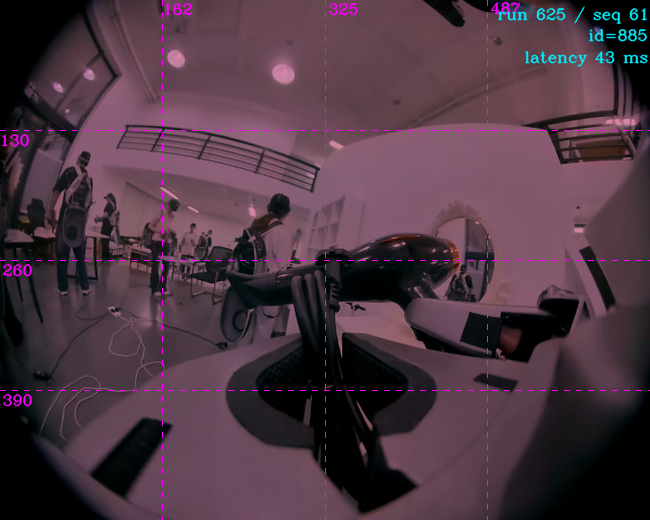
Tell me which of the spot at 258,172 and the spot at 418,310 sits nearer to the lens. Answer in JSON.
{"estimate": "spot at 418,310"}
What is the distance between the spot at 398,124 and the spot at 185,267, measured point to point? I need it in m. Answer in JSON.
{"estimate_m": 6.77}
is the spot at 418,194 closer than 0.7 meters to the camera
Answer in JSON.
{"estimate": false}
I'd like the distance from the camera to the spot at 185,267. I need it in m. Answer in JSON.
{"estimate_m": 2.67}
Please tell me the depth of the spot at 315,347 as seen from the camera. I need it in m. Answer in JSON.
{"estimate_m": 0.09}
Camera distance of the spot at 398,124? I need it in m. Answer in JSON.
{"estimate_m": 3.46}
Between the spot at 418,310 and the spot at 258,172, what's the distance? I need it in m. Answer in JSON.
{"estimate_m": 4.21}
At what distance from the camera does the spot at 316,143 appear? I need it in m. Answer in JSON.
{"estimate_m": 4.02}
